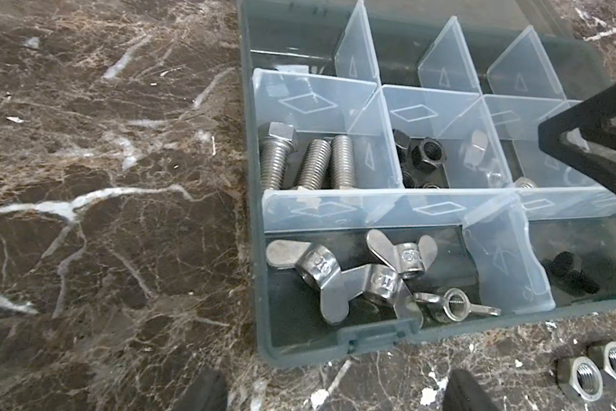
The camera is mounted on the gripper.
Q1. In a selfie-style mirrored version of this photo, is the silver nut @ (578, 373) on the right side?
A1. No

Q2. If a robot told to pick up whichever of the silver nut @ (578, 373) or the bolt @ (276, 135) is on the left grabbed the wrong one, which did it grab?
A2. The silver nut

